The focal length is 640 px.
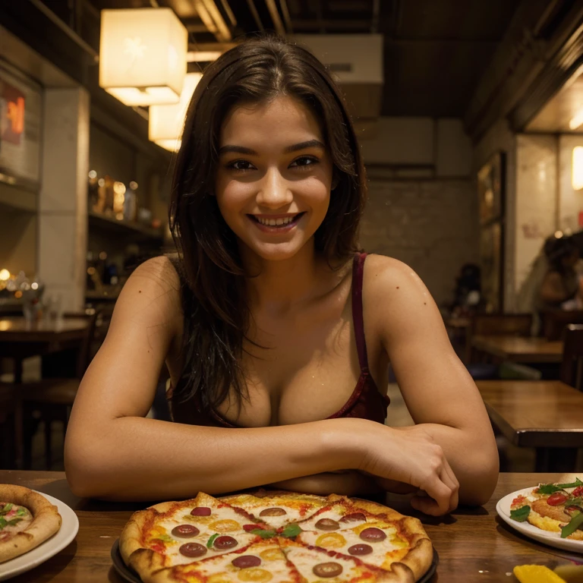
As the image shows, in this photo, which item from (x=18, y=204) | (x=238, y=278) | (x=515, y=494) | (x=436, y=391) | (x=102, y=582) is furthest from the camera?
(x=18, y=204)

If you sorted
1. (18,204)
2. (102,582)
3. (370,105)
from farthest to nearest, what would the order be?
(370,105)
(18,204)
(102,582)

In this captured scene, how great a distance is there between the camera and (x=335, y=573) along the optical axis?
2.41 feet

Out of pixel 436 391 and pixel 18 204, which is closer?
pixel 436 391

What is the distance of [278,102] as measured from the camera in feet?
4.22

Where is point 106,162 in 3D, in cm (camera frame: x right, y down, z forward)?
(-237, -166, 815)

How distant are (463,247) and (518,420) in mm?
9675

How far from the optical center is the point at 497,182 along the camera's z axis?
819 cm

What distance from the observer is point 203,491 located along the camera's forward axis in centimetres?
106

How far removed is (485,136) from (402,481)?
31.2 ft

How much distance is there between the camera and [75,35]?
5.45 metres

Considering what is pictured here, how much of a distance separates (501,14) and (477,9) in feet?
1.01

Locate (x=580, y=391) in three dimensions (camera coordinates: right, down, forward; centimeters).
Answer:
(119, 41, 261)

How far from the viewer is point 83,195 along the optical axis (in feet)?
22.1

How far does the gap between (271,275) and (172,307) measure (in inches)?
10.2

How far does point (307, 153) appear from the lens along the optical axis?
1.28 m

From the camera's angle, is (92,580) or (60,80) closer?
(92,580)

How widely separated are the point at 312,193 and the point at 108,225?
275 inches

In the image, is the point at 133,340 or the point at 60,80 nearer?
the point at 133,340

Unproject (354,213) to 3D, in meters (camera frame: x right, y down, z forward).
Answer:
(0.15, -0.19, 1.55)

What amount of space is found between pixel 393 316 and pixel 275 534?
672 mm

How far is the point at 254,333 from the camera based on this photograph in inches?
60.0

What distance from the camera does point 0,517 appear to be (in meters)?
0.88
